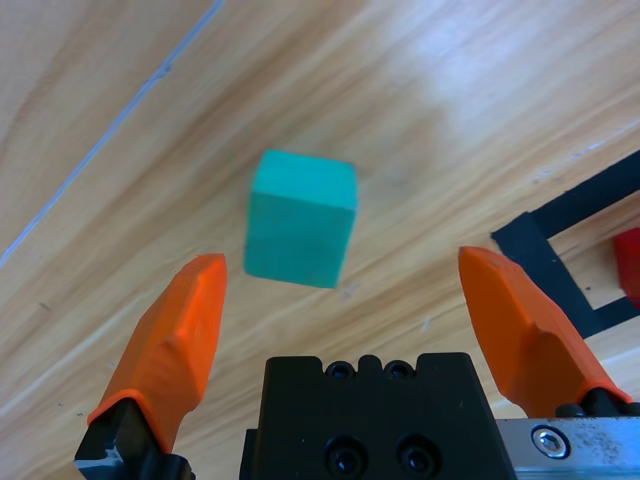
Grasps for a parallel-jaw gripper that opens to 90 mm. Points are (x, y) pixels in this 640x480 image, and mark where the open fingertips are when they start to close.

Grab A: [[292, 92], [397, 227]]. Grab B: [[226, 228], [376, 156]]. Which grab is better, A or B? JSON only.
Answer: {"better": "B", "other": "slips"}

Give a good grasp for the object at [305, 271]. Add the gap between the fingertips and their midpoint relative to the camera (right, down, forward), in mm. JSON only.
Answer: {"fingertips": [[234, 193], [371, 217]], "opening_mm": 62, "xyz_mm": [-7, -17, 177]}

